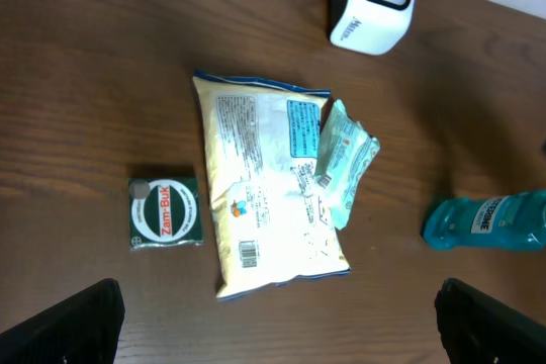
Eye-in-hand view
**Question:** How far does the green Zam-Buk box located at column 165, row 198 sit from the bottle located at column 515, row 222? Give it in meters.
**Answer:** 0.331 meters.

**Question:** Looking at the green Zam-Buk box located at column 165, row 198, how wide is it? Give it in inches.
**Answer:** 2.3 inches.

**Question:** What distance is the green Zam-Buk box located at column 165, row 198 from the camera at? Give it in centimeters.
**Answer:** 29.4 centimeters.

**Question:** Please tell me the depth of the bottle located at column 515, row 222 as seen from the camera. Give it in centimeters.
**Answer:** 31.3 centimeters.

